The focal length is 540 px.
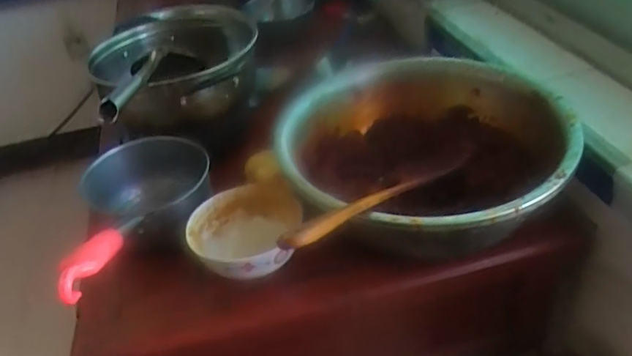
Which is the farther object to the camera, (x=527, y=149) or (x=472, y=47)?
(x=472, y=47)

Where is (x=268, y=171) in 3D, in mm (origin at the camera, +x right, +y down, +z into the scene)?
(-67, -10, 761)

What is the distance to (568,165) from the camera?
0.560m

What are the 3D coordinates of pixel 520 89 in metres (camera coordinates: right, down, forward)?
(0.269, -0.117, 0.712)

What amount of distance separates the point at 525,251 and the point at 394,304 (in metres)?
0.163

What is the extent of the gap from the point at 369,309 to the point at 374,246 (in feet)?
0.306

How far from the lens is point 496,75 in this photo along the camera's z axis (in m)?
0.723

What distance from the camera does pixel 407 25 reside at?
1.185 m

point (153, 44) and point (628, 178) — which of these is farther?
point (153, 44)

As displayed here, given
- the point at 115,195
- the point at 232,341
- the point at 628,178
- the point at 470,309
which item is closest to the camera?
the point at 628,178

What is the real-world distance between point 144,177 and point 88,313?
0.740 ft

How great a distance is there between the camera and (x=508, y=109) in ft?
2.424

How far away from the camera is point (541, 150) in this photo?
0.694m

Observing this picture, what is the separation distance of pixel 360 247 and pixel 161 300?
0.239 m

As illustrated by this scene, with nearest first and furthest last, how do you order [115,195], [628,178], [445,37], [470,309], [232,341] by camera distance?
1. [628,178]
2. [232,341]
3. [470,309]
4. [115,195]
5. [445,37]

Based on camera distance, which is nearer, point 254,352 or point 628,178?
point 628,178

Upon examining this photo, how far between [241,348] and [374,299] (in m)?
0.165

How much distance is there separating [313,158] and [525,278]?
12.08 inches

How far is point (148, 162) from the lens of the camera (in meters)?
0.771

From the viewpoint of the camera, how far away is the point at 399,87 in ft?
2.524

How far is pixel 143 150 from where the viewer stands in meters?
0.754

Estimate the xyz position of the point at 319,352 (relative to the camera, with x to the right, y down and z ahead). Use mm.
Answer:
(4, 217, 674)

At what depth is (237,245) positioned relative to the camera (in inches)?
26.56
